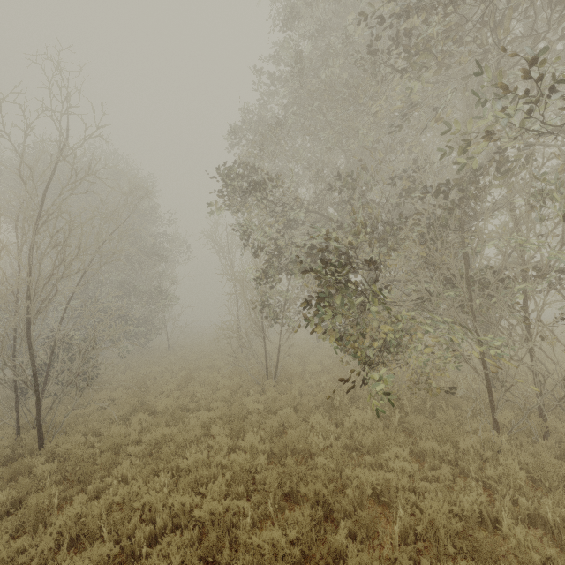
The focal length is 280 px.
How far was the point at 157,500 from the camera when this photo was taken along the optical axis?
5164 mm

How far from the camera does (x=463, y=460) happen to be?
5.65 metres

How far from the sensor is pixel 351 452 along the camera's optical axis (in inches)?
262

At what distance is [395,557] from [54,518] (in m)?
5.64

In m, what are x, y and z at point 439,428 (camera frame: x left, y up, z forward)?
(-3.67, -3.42, 6.62)

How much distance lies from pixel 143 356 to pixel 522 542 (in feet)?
71.5

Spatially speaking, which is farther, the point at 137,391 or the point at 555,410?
the point at 137,391

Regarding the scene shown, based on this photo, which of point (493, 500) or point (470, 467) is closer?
point (493, 500)

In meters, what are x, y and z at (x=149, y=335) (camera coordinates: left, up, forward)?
(10.25, -4.05, 21.80)

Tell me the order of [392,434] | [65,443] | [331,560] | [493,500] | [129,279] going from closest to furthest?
[331,560] < [493,500] < [392,434] < [65,443] < [129,279]

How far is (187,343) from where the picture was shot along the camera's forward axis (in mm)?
24188

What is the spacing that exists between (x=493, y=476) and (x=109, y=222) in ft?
45.9

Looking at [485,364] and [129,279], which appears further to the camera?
[129,279]

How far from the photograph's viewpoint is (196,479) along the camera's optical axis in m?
5.83

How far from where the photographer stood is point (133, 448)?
7.18 m

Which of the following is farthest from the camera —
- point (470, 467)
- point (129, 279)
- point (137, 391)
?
point (129, 279)

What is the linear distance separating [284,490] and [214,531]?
1530 millimetres

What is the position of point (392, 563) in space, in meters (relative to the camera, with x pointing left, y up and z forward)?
(-1.52, -3.88, 3.90)

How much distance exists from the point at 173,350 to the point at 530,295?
2212cm

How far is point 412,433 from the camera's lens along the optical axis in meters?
6.98

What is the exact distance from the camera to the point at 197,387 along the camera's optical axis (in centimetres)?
1235

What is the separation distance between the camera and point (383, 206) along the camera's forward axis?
7.81 metres

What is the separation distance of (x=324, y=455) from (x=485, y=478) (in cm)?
297
